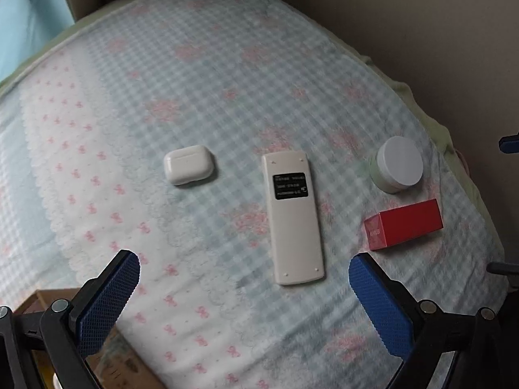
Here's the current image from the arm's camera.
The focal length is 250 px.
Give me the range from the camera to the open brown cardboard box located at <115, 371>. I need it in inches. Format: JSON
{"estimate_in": 7.1}
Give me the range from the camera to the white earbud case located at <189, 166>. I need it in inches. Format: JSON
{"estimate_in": 12.7}
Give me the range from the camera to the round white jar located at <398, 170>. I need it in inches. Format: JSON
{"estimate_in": 11.5}
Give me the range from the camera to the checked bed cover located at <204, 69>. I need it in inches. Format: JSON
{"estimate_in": 15.5}
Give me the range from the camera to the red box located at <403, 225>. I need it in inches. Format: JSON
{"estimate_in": 10.4}
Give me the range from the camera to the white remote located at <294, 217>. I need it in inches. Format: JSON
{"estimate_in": 12.0}
